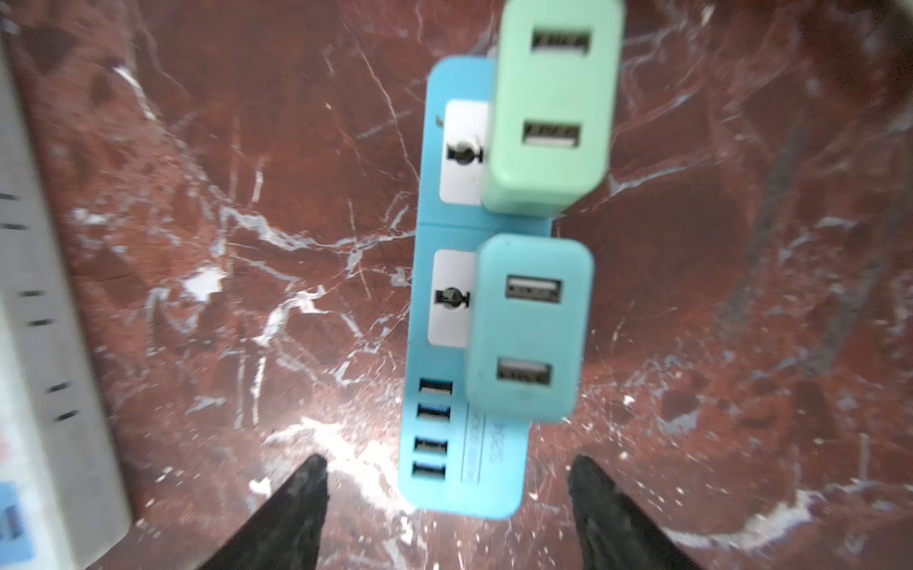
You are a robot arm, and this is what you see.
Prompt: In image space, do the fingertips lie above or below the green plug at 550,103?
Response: below

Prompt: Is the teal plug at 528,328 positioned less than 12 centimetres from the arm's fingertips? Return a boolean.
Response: true

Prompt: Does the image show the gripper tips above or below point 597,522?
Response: above

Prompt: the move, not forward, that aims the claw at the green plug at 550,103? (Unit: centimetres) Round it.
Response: right: 2; up: 9

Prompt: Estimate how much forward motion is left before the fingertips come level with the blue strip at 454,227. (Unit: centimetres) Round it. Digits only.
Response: 5

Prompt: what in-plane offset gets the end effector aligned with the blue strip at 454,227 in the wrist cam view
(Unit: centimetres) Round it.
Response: right: 1; up: 5

